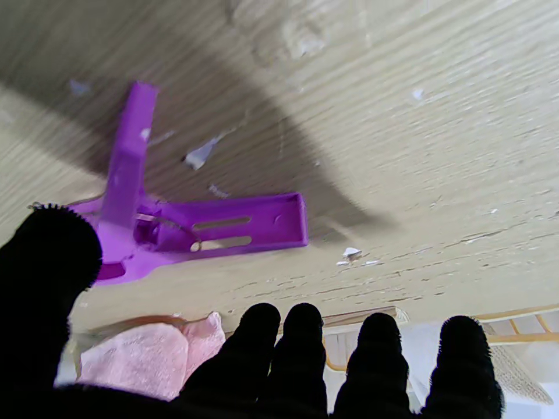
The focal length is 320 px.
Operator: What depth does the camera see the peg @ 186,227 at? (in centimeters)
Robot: 15.7cm.
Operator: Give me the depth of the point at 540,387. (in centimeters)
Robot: 51.2cm.
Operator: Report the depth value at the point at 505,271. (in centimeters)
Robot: 31.2cm.
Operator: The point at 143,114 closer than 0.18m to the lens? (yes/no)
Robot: Yes.
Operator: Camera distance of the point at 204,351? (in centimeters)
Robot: 40.8cm.
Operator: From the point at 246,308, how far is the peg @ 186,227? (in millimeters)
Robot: 256mm.
